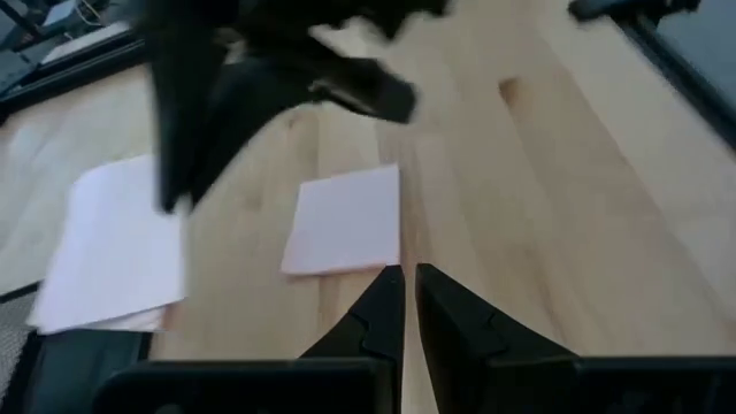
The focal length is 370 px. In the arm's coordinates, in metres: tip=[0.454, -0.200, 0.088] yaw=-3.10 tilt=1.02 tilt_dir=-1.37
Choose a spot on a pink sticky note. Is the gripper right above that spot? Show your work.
Pink sticky note: at (343, 239)
Spot straight below the gripper: (439, 359)
Offset right in the picture: about -0.052 m
Offset up in the picture: about 0.077 m
Picture right, in the arm's axes = (cos(yaw), sin(yaw)) = (cos(-3.10), sin(-3.10)) = (-0.999, -0.042)
Picture up, in the arm's axes = (-sin(yaw), cos(yaw)) = (0.042, -0.999)
Move = offset right * picture right + offset up * picture up = -0.052 * (-0.999, -0.042) + 0.077 * (0.042, -0.999) = (0.055, -0.075) m
Target = tip + move = (0.454, -0.200) + (0.055, -0.075) = (0.509, -0.275) m
Distance to move = sqrt(0.055^2 + (-0.075)^2) = 0.093 m
Lined up (within 0.02 m)? 0.093 >= 0.02, so no
